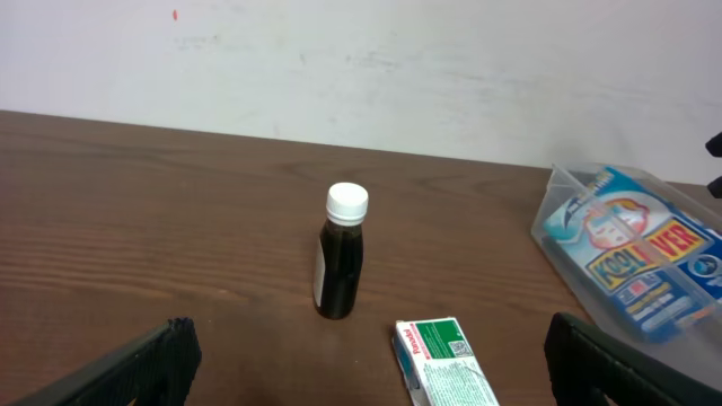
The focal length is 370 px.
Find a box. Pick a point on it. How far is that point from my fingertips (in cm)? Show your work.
Where the fingertips would meet: pixel (358, 333), depth ≈ 9.5 cm
Box: pixel (445, 378), depth ≈ 24.2 cm
Forward = object depth - fingertip depth = 24.2 - 9.5 = 14.7 cm
Right of the fingertips ≈ 5.6 cm
Down from the fingertips ≈ 8.2 cm
Distance = √(forward² + right² + down²) = √(14.7² + 5.6² + 8.2²) = 17.7 cm
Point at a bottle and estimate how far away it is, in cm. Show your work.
Position in the image: (340, 255)
Opposite edges: (319, 248), (362, 253)
Apparent size = √((362 - 319)² + (253 - 248)²) = 43 px
Actual size ≈ 3.4 cm
Depth = focal length × actual size / apparent size = 370 × 3.4 / 43 = 29.3 cm
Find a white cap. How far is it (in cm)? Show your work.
Position in the image: (346, 203)
Opposite edges: (346, 183), (346, 224)
Apparent size = 224 - 183 = 41 px
Actual size ≈ 3.1 cm
Depth = focal length × actual size / apparent size = 370 × 3.1 / 41 = 28.0 cm
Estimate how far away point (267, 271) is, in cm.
34.8
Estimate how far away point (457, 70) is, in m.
0.57
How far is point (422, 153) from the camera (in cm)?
63.8
